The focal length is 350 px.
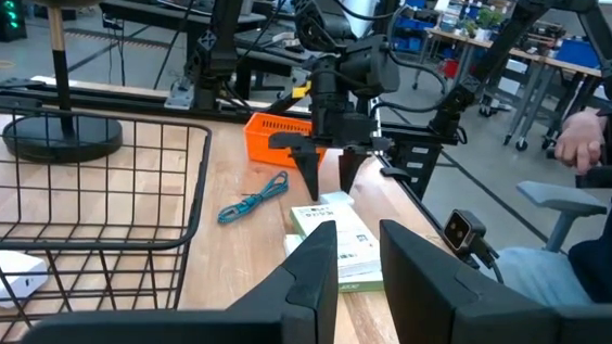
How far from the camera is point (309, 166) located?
0.509m

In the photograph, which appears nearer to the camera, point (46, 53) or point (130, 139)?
point (130, 139)

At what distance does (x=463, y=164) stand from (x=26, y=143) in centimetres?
297.4

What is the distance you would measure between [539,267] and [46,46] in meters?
4.894

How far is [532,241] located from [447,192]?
60.2 cm

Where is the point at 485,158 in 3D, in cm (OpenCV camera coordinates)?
(164.0, -11.9, 312.0)

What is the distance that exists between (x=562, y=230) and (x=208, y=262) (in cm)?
72.5

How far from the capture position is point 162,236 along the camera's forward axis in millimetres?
423

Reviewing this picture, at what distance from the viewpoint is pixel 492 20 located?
3762mm

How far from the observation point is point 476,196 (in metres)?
2.441

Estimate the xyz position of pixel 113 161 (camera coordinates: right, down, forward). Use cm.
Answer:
(-29.6, -1.7, 55.3)

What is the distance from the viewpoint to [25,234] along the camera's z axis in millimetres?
389

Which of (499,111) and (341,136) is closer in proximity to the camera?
(341,136)

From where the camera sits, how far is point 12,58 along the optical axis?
3.385 meters

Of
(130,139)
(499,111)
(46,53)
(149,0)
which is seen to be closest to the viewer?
(130,139)

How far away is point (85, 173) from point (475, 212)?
225.7cm

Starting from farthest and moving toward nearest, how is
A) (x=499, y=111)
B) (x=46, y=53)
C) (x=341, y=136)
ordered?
(x=499, y=111), (x=46, y=53), (x=341, y=136)

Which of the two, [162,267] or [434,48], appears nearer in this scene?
[162,267]

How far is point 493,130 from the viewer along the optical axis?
399.4cm

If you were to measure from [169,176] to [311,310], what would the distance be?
532 mm

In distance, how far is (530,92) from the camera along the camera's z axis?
342.3 centimetres

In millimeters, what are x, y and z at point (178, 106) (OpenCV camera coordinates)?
(-268, -137, 751)

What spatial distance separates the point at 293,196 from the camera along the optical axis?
1.818 feet
